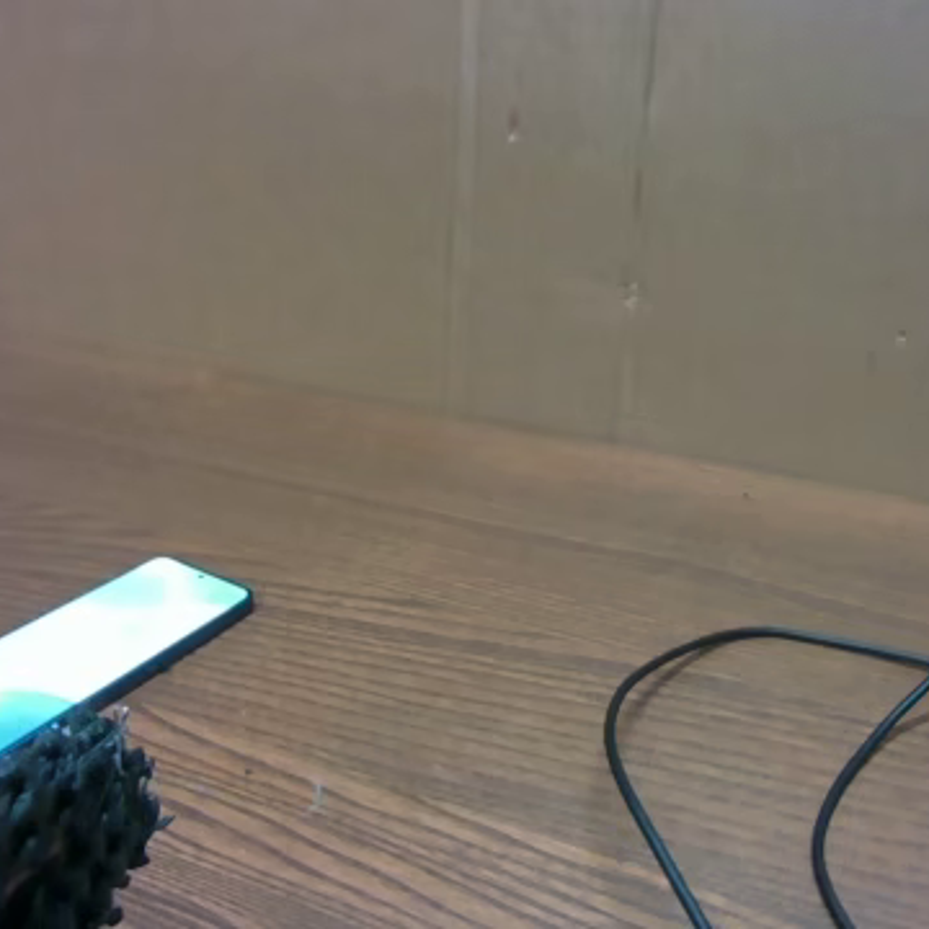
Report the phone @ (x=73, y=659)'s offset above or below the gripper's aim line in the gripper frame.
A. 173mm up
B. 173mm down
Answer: B. 173mm down
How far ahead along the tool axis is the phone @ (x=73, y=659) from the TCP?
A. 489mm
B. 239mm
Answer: B. 239mm
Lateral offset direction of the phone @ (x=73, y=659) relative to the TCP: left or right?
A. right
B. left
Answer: B. left
